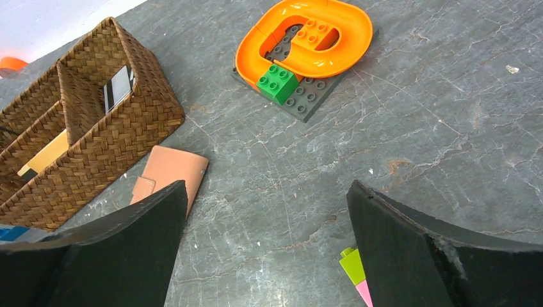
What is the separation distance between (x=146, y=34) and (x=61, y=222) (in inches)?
13.05

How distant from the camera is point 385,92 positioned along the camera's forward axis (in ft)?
0.878

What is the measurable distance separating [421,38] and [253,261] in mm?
273

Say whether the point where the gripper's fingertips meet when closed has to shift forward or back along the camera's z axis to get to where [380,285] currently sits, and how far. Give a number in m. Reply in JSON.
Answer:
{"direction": "back", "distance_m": 0.043}

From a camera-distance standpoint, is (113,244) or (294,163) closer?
(113,244)

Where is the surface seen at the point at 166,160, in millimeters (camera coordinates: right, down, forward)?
(-119, 7, 315)

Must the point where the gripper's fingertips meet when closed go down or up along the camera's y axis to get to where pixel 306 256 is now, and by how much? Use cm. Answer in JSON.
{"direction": "down", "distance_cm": 7.2}

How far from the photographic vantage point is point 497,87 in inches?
9.04

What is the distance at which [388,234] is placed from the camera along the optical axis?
98 millimetres

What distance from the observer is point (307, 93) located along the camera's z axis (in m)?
0.291

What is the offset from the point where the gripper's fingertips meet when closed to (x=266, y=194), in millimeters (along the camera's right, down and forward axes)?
(-2, 24, 127)

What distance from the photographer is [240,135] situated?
12.52 inches

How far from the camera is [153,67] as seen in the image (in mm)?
386

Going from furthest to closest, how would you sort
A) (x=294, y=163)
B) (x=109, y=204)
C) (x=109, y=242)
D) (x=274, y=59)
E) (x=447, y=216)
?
(x=109, y=204) → (x=274, y=59) → (x=294, y=163) → (x=447, y=216) → (x=109, y=242)

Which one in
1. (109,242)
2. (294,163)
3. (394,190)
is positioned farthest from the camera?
(294,163)

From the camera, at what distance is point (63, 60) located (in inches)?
15.84

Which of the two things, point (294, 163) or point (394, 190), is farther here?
point (294, 163)

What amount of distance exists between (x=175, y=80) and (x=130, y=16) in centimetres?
24.6

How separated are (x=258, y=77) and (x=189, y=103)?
116mm

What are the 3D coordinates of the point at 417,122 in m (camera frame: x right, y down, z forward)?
(0.131, -0.028, 0.245)

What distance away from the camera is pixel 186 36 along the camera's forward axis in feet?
1.421

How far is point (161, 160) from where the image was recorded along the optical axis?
0.317 m

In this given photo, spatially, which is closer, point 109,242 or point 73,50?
point 109,242

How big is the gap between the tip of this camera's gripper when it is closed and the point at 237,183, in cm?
15.0

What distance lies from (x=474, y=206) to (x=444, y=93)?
102mm

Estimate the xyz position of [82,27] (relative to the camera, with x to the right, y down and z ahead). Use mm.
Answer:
(-411, -278, 599)

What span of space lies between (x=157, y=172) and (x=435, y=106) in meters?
0.290
